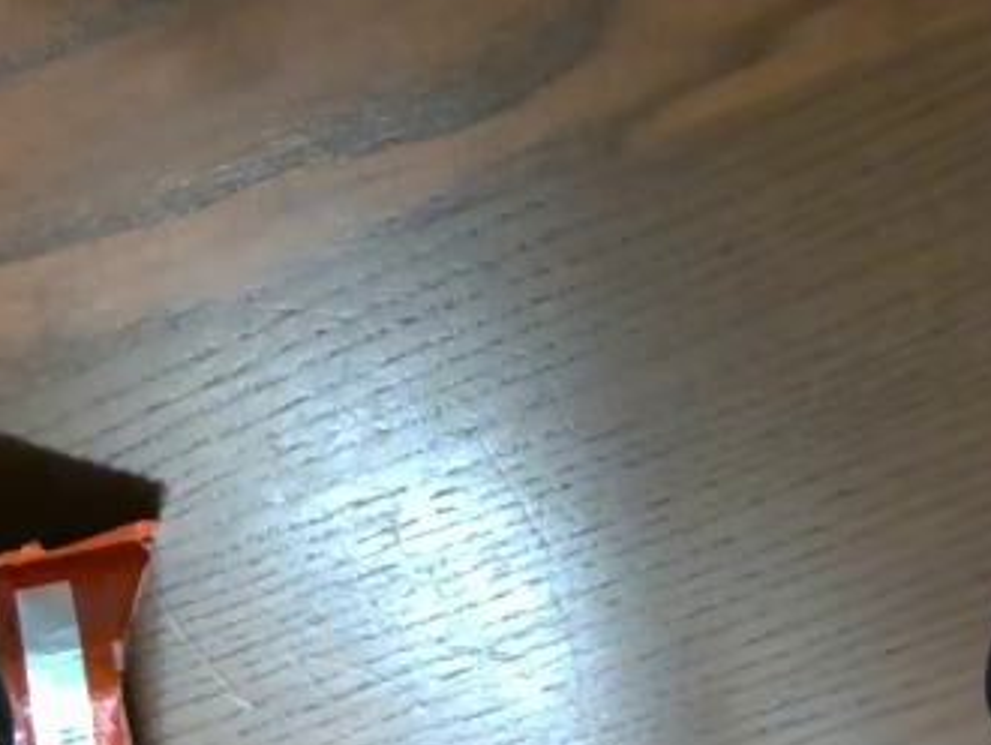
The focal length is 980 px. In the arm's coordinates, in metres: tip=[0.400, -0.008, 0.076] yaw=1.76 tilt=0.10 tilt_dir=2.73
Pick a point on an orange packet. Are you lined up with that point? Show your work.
Orange packet: pixel (40, 602)
Going straight down, the gripper lands at: (445, 368)
Offset right in the image ≈ -0.072 m
Offset up in the image ≈ -0.036 m
Image right, in the arm's axes = (cos(yaw), sin(yaw)) = (cos(1.76), sin(1.76)) = (-0.188, 0.982)
Image up, in the arm's axes = (-sin(yaw), cos(yaw)) = (-0.982, -0.188)
Move = offset right × image right + offset up × image up = -0.072 × (-0.188, 0.982) + (-0.036) × (-0.982, -0.188) = (0.049, -0.064) m
New position = tip + move = (0.400, -0.008) + (0.049, -0.064) = (0.449, -0.072) m
Length of the move = √(0.049² + (-0.064)²) = 0.081 m
Lined up (within 0.02 m)? 0.081 ≥ 0.02, so no
